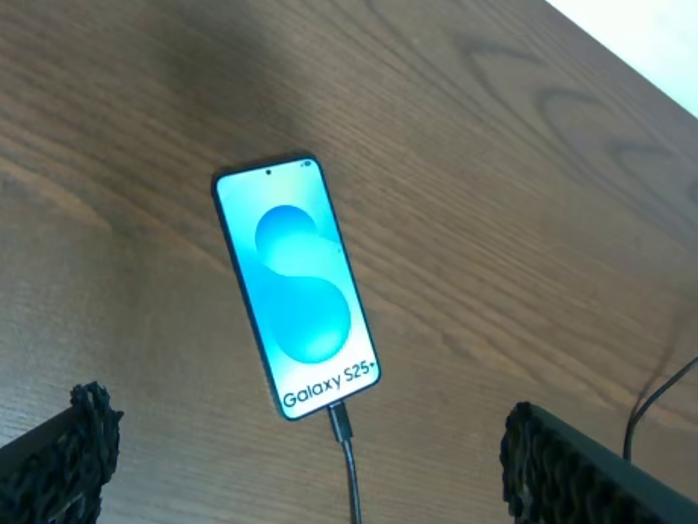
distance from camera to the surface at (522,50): 45.5 centimetres
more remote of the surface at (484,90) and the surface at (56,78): the surface at (484,90)
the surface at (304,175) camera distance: 31.9 centimetres
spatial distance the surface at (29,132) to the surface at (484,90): 34.3 centimetres
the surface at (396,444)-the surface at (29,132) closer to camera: the surface at (29,132)
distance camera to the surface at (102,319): 25.9 centimetres
